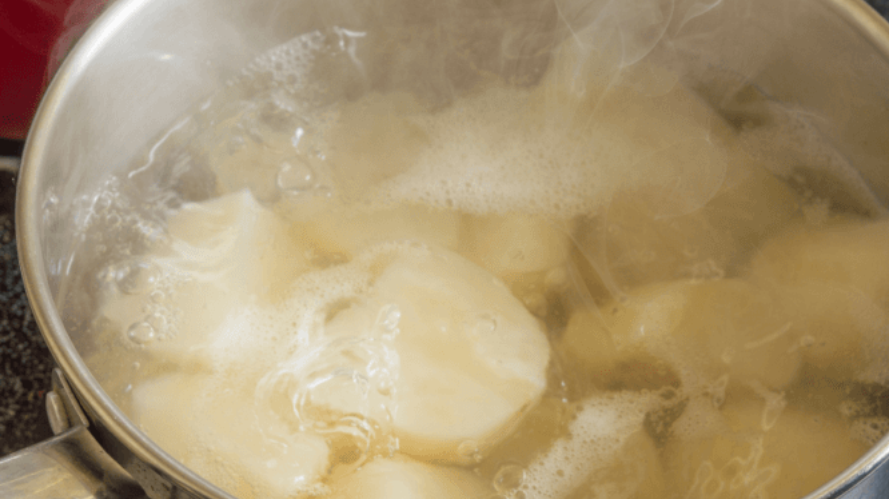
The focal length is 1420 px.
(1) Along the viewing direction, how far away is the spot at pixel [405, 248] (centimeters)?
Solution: 31.8 cm
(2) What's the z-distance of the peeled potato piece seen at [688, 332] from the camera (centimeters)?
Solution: 30.5 cm
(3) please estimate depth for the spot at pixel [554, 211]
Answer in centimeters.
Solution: 33.2 cm
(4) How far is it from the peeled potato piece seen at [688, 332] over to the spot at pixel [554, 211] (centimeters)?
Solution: 4.7 cm
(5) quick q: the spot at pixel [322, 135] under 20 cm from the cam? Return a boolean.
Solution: False
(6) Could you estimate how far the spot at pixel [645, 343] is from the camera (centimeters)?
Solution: 30.5 cm
